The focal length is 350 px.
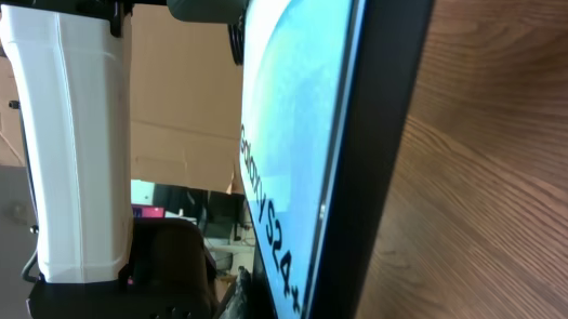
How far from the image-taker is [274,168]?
0.238 ft

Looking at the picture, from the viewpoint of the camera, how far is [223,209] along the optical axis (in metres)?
3.67

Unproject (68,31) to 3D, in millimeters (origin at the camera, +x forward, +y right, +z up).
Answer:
(180, -112, 67)

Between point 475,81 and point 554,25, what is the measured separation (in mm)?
82

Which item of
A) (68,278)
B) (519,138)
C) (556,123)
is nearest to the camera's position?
(68,278)

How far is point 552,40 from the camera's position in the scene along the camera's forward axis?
31.5cm

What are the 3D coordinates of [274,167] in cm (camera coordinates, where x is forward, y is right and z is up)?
(7.3, -0.2, -0.2)

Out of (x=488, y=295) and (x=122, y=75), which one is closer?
(x=122, y=75)

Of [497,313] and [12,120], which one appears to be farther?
[12,120]

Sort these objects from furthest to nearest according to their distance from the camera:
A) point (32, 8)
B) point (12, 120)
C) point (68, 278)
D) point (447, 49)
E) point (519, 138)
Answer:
point (12, 120)
point (447, 49)
point (519, 138)
point (68, 278)
point (32, 8)

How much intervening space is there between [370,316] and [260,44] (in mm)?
481

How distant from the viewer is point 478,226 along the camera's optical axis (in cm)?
35.1

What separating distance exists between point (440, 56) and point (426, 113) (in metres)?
0.07

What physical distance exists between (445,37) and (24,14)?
0.43m

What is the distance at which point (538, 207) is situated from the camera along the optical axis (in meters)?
0.30

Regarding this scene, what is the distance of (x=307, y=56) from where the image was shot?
0.180ft

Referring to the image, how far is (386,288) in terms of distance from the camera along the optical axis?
0.46m

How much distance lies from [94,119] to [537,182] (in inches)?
13.72

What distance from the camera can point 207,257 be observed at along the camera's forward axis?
313 mm

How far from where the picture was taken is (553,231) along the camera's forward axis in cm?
28.8

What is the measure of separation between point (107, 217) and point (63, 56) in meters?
0.10

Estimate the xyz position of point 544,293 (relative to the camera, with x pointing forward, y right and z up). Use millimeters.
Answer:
(286, 212, -109)

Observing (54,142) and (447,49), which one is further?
(447,49)
